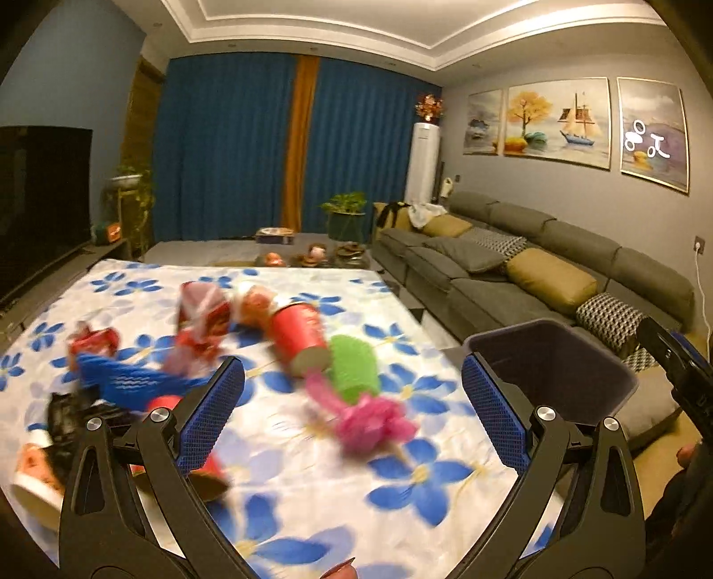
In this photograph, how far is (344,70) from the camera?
2663 mm

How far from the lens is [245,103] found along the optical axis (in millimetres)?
2538

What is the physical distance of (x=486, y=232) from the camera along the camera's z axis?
6.828 ft

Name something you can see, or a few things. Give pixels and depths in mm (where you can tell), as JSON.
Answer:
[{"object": "crumpled red wrapper", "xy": [201, 321], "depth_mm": 260}, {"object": "blue mesh sleeve", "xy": [134, 379]}, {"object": "red paper cup", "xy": [299, 334], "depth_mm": 317}]

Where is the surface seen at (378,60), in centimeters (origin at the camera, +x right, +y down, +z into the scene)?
(30.7, -274.2, 249.4)

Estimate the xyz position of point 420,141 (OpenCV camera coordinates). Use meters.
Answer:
(0.845, -1.783, 3.010)

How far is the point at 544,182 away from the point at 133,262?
2.682 m

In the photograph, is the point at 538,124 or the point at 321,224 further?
the point at 321,224

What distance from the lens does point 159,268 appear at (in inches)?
21.72

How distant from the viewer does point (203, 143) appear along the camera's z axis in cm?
258.0

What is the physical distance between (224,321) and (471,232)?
226.8cm

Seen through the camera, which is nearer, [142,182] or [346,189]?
[142,182]

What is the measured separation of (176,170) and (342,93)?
2.266 m

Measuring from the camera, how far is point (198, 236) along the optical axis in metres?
3.003

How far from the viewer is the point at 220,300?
301 mm

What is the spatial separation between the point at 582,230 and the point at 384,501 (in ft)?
6.757

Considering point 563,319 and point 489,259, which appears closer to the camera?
point 563,319

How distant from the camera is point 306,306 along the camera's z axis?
36.6cm
